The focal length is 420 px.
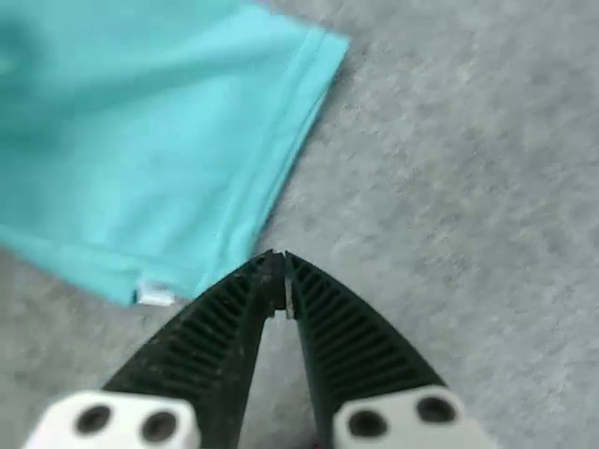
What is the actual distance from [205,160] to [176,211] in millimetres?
30

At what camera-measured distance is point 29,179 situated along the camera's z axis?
0.654 ft

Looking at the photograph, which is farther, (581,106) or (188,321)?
(581,106)

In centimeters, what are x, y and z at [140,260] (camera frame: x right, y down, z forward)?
(-7.8, 2.1, 21.6)

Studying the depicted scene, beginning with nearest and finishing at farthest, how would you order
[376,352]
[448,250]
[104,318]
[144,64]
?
[376,352] → [144,64] → [104,318] → [448,250]

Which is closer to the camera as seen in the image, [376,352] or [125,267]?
[376,352]

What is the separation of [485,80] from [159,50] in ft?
0.542

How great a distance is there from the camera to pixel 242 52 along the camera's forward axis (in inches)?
7.94

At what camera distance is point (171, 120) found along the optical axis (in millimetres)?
203

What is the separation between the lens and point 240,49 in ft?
0.660

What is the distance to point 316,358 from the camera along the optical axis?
0.092m

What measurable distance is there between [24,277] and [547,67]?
291mm

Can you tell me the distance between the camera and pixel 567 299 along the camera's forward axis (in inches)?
10.47

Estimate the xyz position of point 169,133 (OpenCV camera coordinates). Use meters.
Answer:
(-0.060, -0.041, 0.205)

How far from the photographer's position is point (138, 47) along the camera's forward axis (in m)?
0.194

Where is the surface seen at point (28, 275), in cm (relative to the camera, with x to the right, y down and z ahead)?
(-13.1, 2.8, 20.9)

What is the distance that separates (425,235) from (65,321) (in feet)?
0.646

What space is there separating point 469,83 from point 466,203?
0.211 ft

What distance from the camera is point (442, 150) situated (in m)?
0.230

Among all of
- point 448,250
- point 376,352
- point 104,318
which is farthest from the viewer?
point 448,250

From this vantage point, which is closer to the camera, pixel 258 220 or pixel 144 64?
pixel 144 64

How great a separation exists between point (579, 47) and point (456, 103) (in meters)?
0.076

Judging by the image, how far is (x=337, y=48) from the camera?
20.6 centimetres
